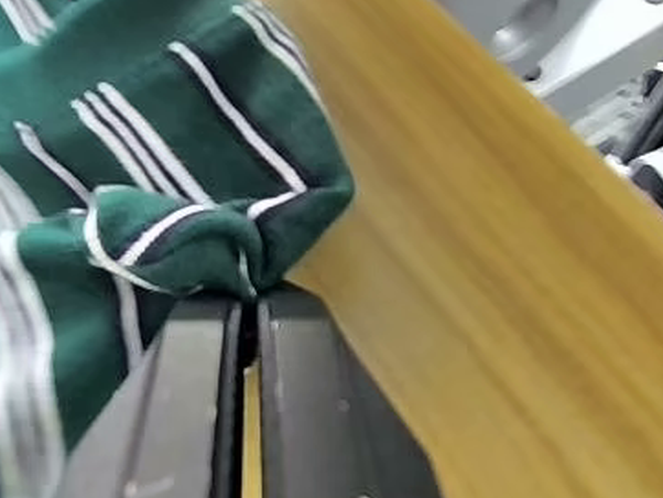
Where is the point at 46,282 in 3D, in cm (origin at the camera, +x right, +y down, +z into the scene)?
(-5.5, 0.7, 10.1)

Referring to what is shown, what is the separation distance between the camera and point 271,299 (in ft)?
0.281

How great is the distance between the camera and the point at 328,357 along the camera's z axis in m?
0.073

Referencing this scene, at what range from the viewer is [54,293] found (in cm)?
10.0

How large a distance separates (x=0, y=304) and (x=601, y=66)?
0.281 metres

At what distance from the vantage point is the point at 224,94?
4.34 inches

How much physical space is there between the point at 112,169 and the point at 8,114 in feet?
0.102

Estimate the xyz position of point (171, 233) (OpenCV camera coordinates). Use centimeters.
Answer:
(-2.7, -0.3, 8.9)

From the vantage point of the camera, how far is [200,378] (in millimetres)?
66

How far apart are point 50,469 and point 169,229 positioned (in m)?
0.048

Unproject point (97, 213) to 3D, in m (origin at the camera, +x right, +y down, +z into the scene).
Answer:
(-0.043, -0.007, 0.097)

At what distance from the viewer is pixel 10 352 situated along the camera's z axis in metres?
0.098

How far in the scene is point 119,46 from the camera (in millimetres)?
115

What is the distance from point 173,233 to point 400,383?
0.162 feet

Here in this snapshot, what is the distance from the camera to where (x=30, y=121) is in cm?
11.3

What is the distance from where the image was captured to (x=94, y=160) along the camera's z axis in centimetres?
11.0

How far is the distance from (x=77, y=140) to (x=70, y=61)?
0.76 inches

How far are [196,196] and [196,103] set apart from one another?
0.021 metres
